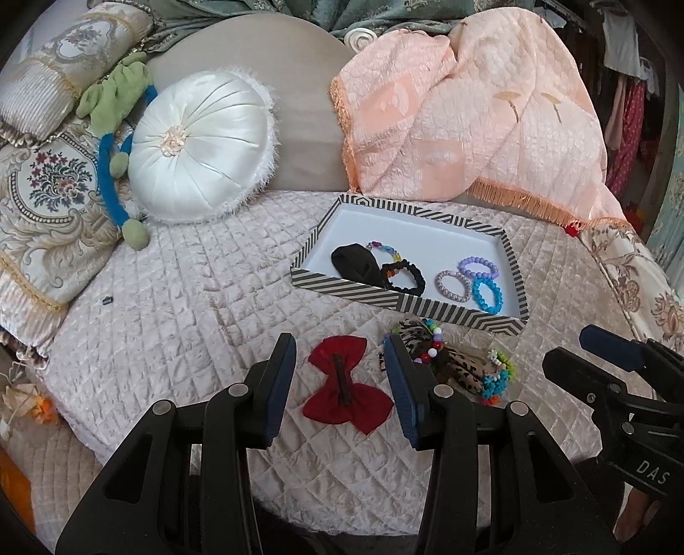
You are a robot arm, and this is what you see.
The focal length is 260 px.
[INFO] distant one of the quilted bed located at (192, 308), the red bow located at (349, 391): quilted bed
[INFO] the spot at (401, 271) distance from lens (cm): 39
[INFO] the red bow located at (349, 391) / the quilted bed located at (192, 308) distance (cm): 25
